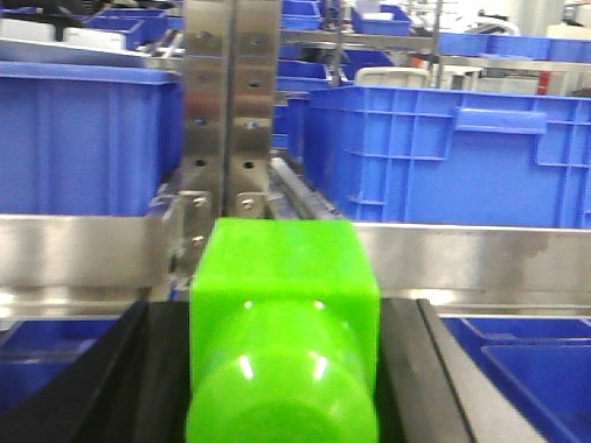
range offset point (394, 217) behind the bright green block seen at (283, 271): 57.4 cm
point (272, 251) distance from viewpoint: 10.0 cm
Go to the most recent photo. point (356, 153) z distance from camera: 66.3 cm
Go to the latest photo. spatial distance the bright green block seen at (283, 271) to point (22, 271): 52.5 cm
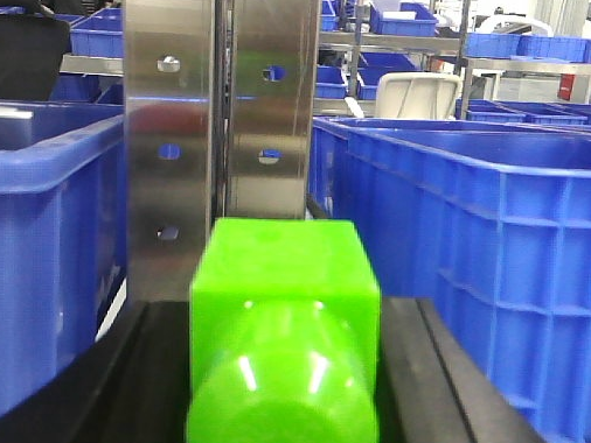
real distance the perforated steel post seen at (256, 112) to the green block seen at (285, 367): 24.3 cm
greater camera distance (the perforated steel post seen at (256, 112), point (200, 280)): the perforated steel post seen at (256, 112)
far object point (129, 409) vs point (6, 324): point (6, 324)
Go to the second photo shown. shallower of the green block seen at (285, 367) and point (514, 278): the green block seen at (285, 367)
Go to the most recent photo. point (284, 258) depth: 10.1 cm
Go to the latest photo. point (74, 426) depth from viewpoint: 7.5 cm
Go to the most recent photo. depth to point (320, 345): 8.5 cm
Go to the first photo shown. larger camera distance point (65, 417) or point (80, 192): point (80, 192)
